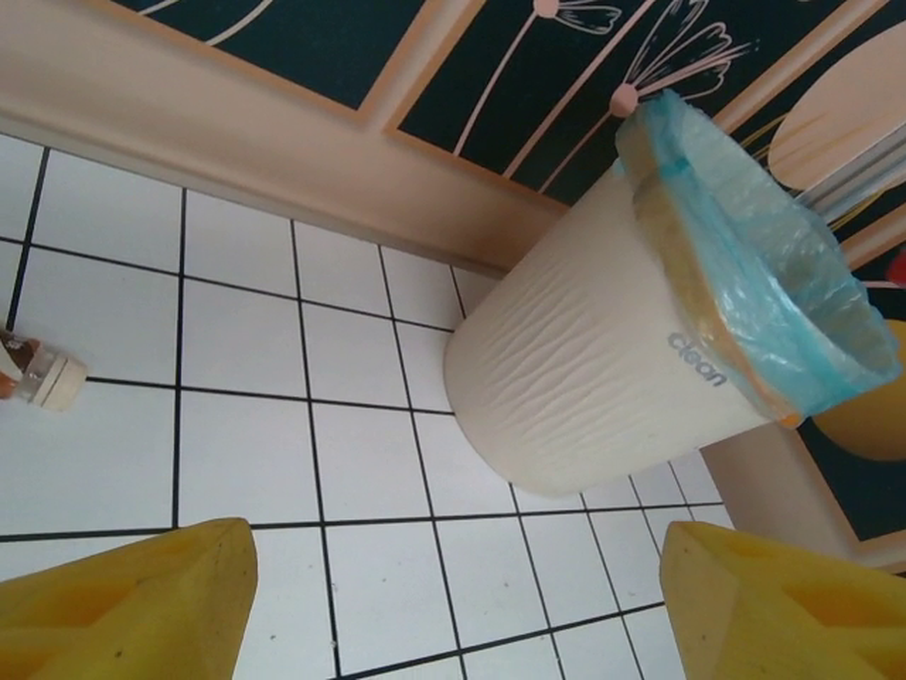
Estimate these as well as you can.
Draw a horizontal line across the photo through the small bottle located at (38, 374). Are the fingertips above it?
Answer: No.
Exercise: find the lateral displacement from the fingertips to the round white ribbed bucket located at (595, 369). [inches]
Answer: Should be 4.2 in to the right.
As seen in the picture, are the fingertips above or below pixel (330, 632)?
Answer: The fingertips appear above pixel (330, 632) in the picture.
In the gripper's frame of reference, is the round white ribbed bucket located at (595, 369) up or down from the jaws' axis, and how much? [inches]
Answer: For the arm to point straight at the round white ribbed bucket located at (595, 369), its up/down shift in the gripper's frame is 5.3 in down.
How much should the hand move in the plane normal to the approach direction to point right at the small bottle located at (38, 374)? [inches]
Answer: The sideways and vertical offset from the gripper's axis to the small bottle located at (38, 374) is 9.4 in to the left and 3.3 in down.
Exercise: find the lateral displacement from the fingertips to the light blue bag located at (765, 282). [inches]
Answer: Should be 7.3 in to the right.
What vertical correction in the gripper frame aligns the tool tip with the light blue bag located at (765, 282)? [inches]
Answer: The up/down offset of the light blue bag located at (765, 282) from the tool axis, in the end effector's frame, is 1.7 in down.
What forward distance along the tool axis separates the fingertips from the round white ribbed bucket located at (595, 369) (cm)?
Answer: The round white ribbed bucket located at (595, 369) is 30.6 cm ahead.
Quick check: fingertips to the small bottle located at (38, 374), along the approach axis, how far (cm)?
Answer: It's 20.5 cm.
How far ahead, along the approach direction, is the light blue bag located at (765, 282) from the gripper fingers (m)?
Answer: I'd say 0.246 m.
